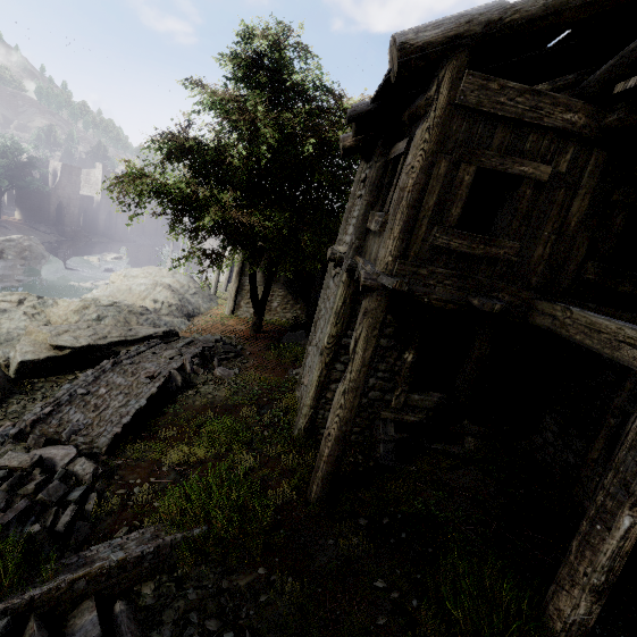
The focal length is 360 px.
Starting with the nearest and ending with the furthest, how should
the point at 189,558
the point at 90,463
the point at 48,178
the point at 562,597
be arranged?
the point at 562,597 < the point at 189,558 < the point at 90,463 < the point at 48,178

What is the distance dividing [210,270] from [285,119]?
143ft

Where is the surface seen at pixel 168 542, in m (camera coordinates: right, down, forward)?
(-2.15, 3.19, 5.19)

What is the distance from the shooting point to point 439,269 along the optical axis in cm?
565

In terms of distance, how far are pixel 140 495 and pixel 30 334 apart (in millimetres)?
9565

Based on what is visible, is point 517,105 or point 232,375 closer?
point 517,105

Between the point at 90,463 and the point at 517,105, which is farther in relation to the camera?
the point at 90,463

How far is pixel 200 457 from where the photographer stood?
7620mm

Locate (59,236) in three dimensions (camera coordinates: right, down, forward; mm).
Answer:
(-39428, -12468, 53829)

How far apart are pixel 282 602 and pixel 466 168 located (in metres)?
6.38

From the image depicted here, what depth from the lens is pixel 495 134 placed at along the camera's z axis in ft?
17.2

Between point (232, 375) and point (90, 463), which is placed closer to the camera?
point (90, 463)

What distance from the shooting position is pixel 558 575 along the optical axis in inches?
168

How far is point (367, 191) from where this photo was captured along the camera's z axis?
24.5ft

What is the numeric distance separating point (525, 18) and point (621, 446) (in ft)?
17.5

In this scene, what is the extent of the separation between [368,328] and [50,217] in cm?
6727

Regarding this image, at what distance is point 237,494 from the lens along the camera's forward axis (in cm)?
600

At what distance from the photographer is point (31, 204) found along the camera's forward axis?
2158 inches

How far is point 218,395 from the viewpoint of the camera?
11.0 m

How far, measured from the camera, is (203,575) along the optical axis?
5025mm

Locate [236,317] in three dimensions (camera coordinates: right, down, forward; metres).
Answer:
(-5.42, -0.09, 23.78)

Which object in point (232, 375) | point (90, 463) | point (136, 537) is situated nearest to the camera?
point (136, 537)

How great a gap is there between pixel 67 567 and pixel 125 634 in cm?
141
